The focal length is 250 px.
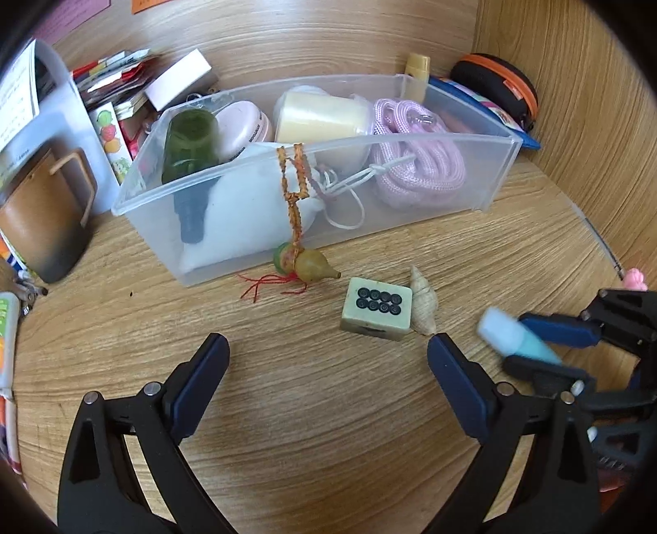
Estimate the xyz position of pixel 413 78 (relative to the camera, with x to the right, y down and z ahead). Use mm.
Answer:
(93, -204, 208)

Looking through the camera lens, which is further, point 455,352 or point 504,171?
point 504,171

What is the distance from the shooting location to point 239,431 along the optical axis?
9.6cm

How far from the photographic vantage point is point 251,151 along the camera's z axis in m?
0.147

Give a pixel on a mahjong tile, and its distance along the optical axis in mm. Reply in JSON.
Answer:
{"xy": [376, 308], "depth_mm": 121}

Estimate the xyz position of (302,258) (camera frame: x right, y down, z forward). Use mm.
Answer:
(-13, -4, 129)

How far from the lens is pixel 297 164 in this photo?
3.87 inches

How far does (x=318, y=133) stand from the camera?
15.7cm

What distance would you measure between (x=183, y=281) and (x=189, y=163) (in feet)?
0.244

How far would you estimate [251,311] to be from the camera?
13.7cm

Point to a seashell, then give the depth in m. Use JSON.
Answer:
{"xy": [423, 306], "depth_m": 0.130}

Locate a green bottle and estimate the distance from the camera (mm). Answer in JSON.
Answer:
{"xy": [189, 143], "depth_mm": 135}

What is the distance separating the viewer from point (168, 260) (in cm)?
12.1

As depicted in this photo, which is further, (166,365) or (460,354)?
(166,365)

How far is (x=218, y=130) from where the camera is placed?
0.157 metres

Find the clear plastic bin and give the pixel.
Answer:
(497, 173)

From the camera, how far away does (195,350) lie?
120mm

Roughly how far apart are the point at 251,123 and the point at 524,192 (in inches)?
11.78

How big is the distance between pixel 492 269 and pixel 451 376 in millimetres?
110

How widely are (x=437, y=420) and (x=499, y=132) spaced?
0.203 m

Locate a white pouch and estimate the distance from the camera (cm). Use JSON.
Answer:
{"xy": [242, 209], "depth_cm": 11.3}

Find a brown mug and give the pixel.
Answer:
[44,217]

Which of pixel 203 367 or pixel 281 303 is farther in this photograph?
pixel 281 303
